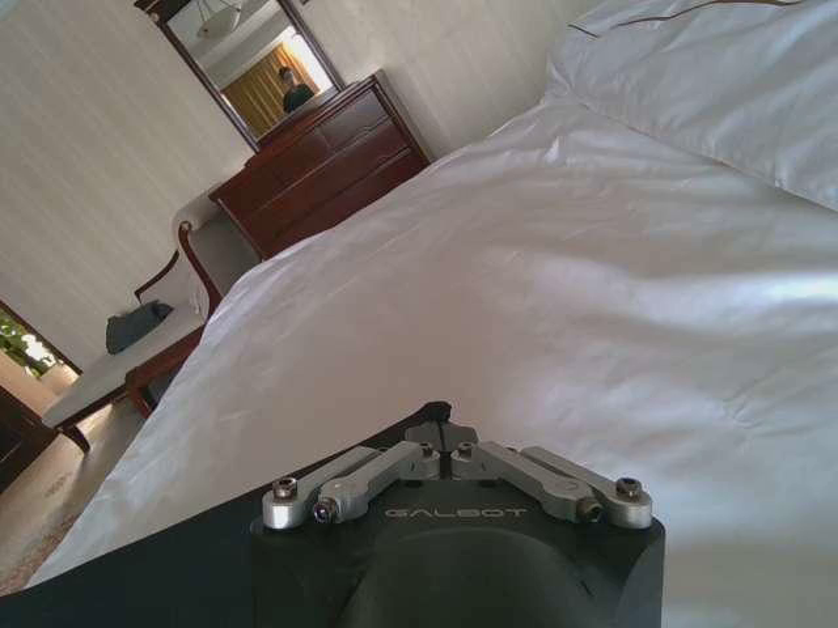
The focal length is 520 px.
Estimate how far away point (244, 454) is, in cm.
64.6
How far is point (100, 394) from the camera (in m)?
3.273
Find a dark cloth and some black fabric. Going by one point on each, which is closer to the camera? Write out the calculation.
Dark cloth: at (301, 92), depth ≈ 304.3 cm
Black fabric: at (126, 327), depth ≈ 347.7 cm
Compare the depths: 304.3 < 347.7
Closer: dark cloth
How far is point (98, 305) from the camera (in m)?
3.789
